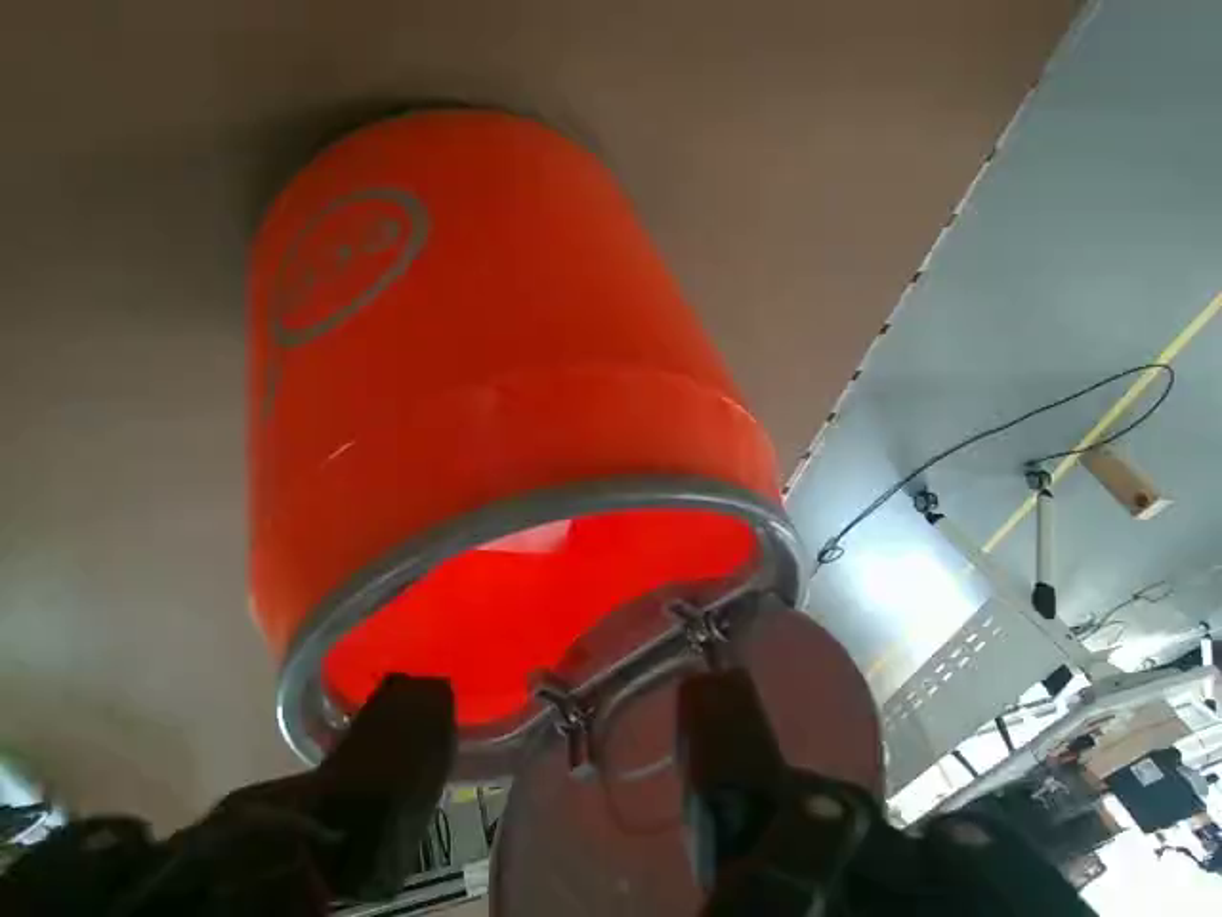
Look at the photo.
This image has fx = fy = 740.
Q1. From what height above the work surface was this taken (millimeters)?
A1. Approx. 305 mm

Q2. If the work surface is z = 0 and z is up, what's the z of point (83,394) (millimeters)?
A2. Approx. 0 mm

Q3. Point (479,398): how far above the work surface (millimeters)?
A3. Approx. 169 mm

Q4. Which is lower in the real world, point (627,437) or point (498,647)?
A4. Point (498,647)

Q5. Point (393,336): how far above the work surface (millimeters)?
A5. Approx. 135 mm

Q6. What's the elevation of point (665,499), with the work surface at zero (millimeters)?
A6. Approx. 203 mm

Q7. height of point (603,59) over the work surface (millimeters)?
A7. Approx. 0 mm

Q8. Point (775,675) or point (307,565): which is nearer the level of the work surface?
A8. Point (307,565)

